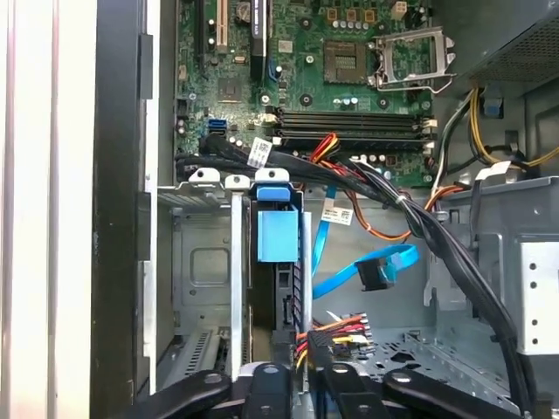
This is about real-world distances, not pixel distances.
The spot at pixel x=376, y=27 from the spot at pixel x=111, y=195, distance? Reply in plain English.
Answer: Straight line: 30.3 cm.
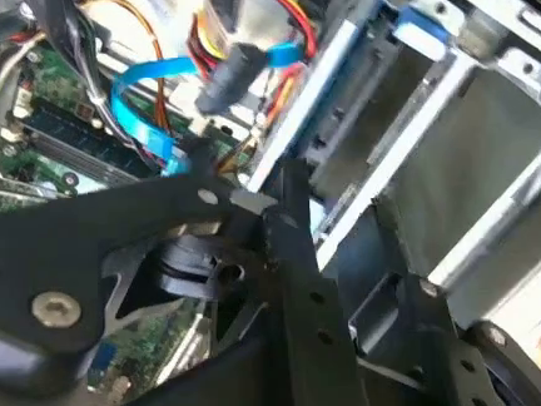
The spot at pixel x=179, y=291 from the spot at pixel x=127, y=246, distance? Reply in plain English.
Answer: Straight line: 2.0 cm.
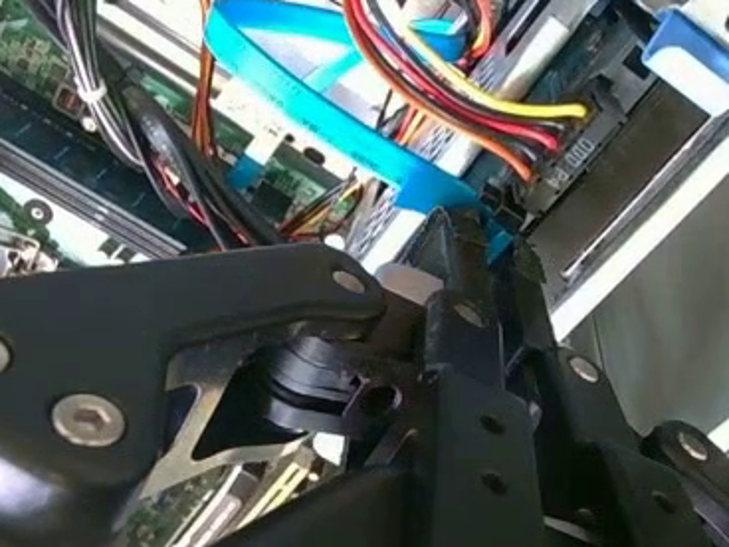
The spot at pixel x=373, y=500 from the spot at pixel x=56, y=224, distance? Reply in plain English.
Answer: Straight line: 29.2 cm.
